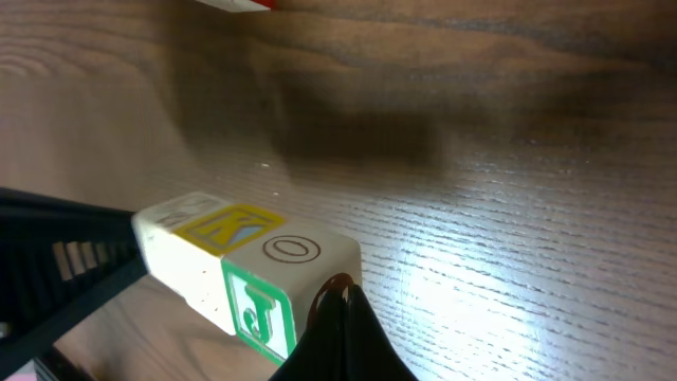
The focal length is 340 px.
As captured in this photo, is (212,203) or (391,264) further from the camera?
(391,264)

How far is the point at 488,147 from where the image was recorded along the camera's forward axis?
5.24 inches

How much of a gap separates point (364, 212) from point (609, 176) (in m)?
0.096

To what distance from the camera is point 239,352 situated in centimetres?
24.8

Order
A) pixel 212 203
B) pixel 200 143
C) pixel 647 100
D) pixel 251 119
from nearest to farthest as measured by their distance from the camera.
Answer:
pixel 647 100 < pixel 212 203 < pixel 251 119 < pixel 200 143

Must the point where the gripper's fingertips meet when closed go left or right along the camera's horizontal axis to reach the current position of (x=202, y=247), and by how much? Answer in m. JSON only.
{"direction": "left", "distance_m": 0.042}

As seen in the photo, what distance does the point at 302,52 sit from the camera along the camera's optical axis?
171mm

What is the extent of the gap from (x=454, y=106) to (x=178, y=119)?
0.606 feet

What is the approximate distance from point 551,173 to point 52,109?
17.04 inches

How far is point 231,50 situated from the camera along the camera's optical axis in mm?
197

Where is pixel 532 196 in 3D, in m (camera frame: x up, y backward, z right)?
(-0.003, -0.128, 0.074)

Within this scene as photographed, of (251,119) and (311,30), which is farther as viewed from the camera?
(251,119)

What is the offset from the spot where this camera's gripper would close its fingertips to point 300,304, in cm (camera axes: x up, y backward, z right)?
(0.5, 0.6, -0.9)

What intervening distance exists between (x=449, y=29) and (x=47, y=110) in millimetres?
408

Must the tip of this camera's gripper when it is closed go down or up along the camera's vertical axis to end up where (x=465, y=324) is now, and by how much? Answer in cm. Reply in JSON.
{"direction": "down", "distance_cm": 2.5}

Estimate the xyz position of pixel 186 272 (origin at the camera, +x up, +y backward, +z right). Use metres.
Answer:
(-0.029, -0.118, -0.051)

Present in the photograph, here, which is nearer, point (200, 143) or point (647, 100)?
point (647, 100)

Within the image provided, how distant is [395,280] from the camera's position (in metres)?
0.166

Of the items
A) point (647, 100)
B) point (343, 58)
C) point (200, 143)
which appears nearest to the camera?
point (647, 100)

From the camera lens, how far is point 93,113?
299 mm

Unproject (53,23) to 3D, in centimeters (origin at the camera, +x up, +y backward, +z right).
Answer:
(15.0, -30.9, -25.6)

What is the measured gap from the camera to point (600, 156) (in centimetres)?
11.5

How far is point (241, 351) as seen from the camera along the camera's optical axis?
0.246 m

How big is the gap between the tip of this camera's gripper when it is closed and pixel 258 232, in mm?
38

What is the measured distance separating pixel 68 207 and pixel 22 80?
35.1cm

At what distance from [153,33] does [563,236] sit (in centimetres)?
26.5

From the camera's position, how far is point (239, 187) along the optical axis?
8.43 inches
